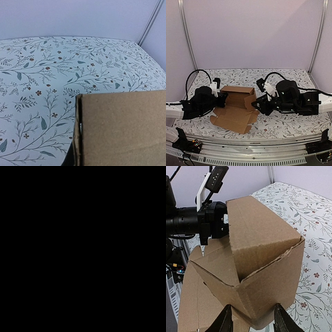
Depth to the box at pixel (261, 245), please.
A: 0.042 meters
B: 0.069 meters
B

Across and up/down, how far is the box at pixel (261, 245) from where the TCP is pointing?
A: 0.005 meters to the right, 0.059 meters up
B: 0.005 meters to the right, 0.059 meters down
A

